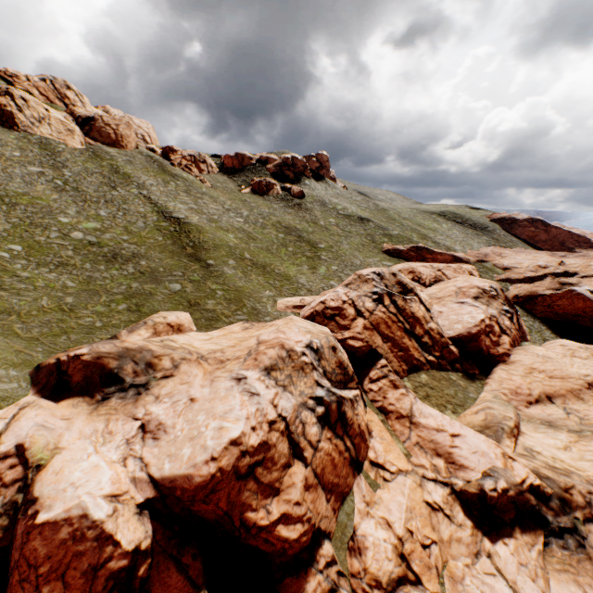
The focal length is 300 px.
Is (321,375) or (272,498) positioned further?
(321,375)

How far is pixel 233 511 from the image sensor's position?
13.5m

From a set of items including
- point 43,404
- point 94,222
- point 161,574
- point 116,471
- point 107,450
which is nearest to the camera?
point 161,574

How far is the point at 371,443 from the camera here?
21391 mm

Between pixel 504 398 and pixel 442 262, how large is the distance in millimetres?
32917

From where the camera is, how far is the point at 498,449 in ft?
68.2

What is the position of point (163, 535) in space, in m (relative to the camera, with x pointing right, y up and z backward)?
(-5.73, -10.28, -12.77)

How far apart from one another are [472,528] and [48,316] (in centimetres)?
3344

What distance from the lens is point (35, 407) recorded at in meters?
16.3

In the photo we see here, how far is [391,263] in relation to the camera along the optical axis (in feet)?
174

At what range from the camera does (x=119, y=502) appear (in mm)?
12672

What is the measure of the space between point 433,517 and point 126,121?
75.1m

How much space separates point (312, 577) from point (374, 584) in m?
3.03

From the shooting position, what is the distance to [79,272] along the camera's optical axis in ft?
95.9

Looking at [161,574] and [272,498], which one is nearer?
[161,574]

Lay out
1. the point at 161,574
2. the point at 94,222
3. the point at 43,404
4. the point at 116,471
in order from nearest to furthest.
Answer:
the point at 161,574 < the point at 116,471 < the point at 43,404 < the point at 94,222

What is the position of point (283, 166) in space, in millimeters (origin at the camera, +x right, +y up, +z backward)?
(-3302, 31997, -72875)

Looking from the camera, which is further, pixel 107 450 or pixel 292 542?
pixel 107 450

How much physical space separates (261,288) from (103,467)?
2422 centimetres

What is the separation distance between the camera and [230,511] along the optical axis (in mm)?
13391

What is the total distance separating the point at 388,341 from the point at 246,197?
151 ft

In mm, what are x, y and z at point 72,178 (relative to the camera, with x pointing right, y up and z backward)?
(-31555, 16660, -41812)

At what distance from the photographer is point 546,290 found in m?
45.8
